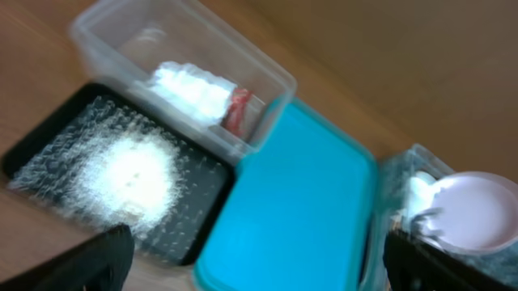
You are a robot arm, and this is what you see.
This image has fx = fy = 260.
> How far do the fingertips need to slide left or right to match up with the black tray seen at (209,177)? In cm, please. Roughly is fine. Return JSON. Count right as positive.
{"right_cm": -9}
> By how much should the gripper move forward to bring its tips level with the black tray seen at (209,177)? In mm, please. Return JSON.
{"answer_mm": 314}
